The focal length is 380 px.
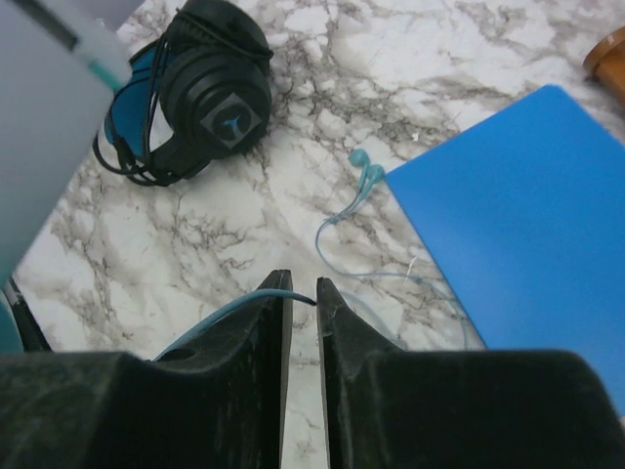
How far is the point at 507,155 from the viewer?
1.008 feet

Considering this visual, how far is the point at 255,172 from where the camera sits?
0.388 m

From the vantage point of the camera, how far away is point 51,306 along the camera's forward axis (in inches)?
16.58

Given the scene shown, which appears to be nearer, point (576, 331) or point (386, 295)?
point (576, 331)

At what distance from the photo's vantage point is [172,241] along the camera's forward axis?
39.5 centimetres

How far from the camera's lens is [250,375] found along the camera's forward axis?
90 mm

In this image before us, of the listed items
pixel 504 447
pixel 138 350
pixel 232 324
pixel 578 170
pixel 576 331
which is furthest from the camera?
pixel 138 350

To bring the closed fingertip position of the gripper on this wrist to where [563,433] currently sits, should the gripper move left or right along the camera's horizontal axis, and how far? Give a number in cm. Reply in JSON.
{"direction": "right", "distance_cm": 2.5}

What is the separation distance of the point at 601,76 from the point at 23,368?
38.0 centimetres

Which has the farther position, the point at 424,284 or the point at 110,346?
the point at 110,346

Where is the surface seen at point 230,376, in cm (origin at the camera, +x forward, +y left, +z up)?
(7.2, 1.6, -2.6)

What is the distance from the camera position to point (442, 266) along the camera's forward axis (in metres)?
0.296

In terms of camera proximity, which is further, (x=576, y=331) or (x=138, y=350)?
(x=138, y=350)

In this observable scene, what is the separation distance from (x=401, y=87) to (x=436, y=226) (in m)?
0.147

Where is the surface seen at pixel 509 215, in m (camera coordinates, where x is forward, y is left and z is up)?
(0.291, -0.148, 0.017)

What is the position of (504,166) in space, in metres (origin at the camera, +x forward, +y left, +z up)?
(0.305, -0.152, 0.057)

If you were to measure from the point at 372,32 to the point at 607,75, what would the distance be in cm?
21.6

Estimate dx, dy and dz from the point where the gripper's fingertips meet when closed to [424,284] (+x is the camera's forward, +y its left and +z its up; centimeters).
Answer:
(15.4, -9.2, -1.8)

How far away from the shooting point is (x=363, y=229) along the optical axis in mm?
334

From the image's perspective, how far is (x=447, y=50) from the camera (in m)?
0.362

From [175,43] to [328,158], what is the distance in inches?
7.40

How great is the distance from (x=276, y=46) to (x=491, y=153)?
0.269 metres

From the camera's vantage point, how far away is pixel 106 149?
18.44 inches

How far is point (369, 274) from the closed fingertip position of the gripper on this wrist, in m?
0.177

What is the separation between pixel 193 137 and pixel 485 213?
10.08 inches

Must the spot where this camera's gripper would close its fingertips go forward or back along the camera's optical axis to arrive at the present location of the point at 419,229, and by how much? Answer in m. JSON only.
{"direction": "forward", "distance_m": 0.165}

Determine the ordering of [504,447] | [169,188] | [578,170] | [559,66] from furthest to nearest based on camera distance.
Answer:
[169,188] → [559,66] → [578,170] → [504,447]
